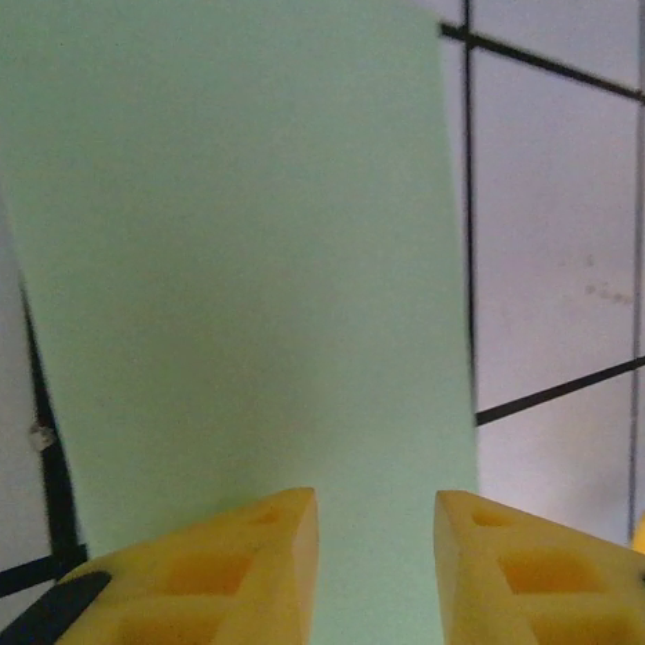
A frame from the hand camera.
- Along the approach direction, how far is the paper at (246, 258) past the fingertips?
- About 1.1 in.
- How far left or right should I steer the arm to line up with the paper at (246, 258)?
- Left: 0.9 in.
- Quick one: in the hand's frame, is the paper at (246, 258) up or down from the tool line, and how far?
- Up: 1.4 in.
